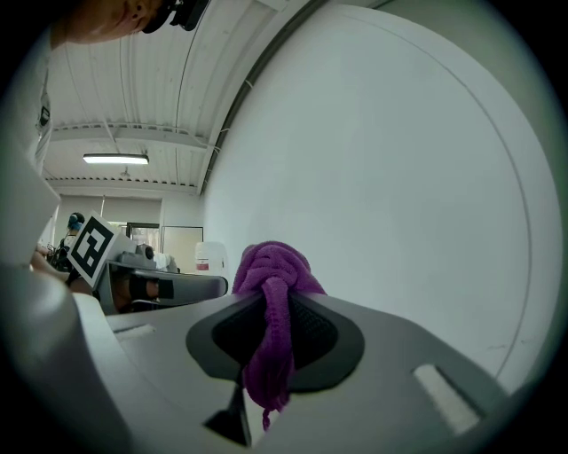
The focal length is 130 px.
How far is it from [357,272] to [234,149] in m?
1.36

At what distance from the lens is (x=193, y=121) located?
1.37m

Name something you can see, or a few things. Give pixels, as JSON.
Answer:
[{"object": "purple cloth", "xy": [273, 266]}]

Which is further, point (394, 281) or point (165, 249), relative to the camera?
point (165, 249)

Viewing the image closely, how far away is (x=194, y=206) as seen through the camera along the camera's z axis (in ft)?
10.50

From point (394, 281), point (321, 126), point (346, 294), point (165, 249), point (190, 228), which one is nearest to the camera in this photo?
point (394, 281)

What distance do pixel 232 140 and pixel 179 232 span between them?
272.6cm

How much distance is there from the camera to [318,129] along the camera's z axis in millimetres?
382

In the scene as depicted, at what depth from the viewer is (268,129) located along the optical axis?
648 mm

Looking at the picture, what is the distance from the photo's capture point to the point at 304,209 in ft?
1.40

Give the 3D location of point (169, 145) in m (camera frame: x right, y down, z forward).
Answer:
(-1.718, -1.189, 1.460)

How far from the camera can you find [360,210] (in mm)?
286

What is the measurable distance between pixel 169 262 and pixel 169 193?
7.488 ft

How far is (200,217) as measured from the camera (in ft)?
10.50

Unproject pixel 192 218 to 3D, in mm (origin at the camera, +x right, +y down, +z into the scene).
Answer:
(-2383, -171, 3084)

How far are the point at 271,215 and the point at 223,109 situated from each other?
1.50m

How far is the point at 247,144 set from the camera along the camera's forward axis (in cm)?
89.1

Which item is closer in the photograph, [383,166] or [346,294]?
[383,166]
